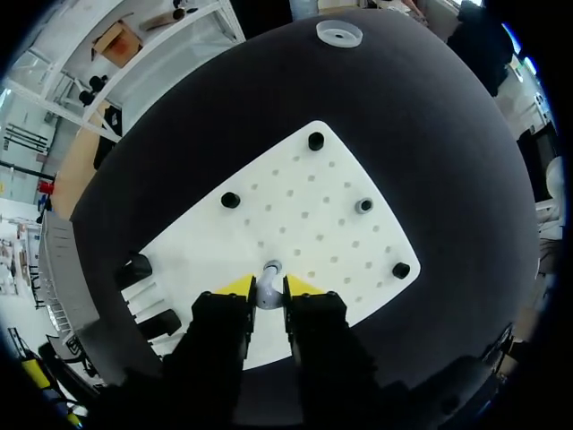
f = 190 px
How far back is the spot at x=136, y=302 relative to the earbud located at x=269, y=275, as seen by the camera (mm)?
Around 52mm.
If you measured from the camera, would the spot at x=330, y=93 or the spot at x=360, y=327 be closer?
The spot at x=360, y=327.
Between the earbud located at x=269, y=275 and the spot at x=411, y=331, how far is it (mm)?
Around 155mm.
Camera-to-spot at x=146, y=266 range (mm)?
Around 147mm.
